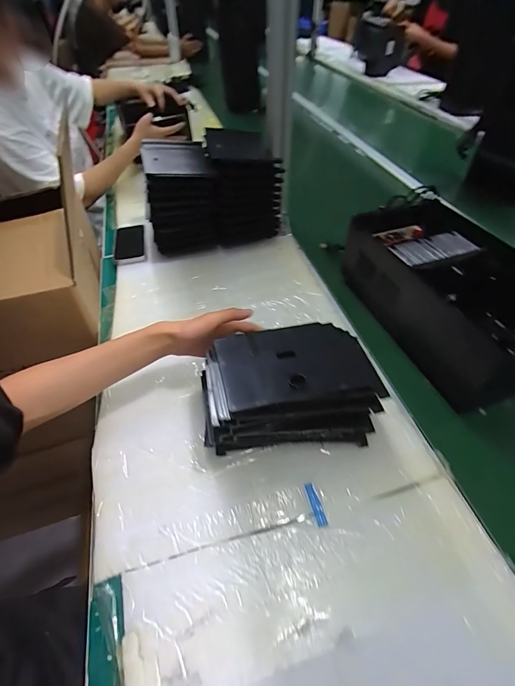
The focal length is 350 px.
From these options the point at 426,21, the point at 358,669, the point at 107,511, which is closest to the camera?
the point at 358,669

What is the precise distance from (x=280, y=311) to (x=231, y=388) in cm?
28.1

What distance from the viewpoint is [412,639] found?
0.331 m

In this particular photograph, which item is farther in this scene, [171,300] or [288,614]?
[171,300]

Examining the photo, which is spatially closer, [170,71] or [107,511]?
[107,511]

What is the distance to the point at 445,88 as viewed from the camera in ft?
4.656

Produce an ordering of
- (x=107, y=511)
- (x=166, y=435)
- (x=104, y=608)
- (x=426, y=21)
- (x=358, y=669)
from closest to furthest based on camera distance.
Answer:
1. (x=358, y=669)
2. (x=104, y=608)
3. (x=107, y=511)
4. (x=166, y=435)
5. (x=426, y=21)

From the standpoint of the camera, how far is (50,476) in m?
0.894

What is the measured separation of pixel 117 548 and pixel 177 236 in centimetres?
56.2

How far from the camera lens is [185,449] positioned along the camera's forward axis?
0.467 metres

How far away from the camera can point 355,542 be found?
1.260 feet

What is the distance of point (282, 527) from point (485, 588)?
8.29 inches

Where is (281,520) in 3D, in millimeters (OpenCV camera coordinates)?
(28, 207, 403)

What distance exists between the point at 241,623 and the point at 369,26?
9.240ft

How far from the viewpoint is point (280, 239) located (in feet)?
2.602

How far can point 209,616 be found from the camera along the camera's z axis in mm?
349

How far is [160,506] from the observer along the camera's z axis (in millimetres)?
422

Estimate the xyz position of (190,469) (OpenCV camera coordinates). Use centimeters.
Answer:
(-8.7, 16.4, 45.0)

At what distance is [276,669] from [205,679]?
0.066 m

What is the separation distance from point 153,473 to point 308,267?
49.2cm

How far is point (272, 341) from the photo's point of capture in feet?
1.467

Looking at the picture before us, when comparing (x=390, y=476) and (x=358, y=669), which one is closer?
(x=358, y=669)

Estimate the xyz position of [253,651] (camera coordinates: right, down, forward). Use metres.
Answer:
(-0.004, 0.294, 0.330)
